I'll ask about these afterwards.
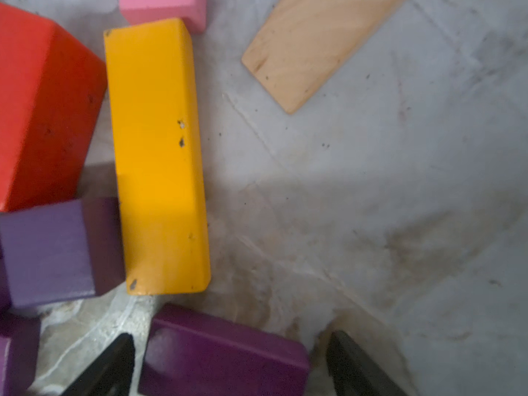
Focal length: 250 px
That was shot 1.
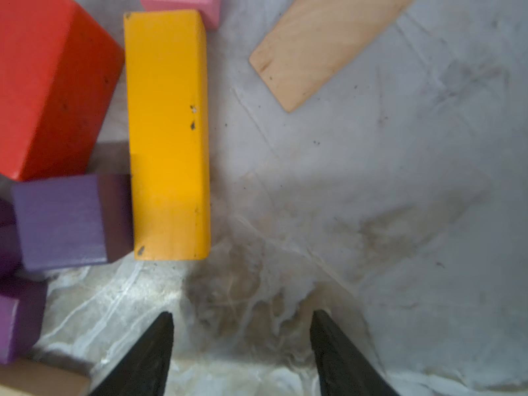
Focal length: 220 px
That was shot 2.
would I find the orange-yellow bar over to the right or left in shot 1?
Left
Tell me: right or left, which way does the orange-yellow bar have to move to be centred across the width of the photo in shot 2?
Right
